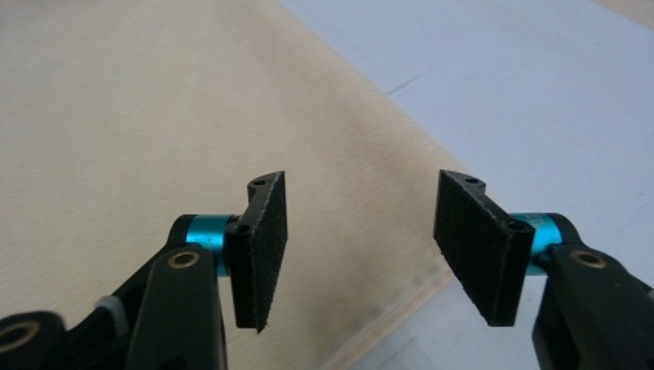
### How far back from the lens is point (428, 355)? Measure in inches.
About 5.2 inches from the camera.

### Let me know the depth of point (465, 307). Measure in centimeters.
14.2 centimeters from the camera.

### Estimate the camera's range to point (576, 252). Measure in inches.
Roughly 2.7 inches from the viewpoint.

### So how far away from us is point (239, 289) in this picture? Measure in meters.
That's 0.072 meters.

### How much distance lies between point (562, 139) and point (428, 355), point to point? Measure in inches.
Roughly 5.4 inches.

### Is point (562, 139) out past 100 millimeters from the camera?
yep

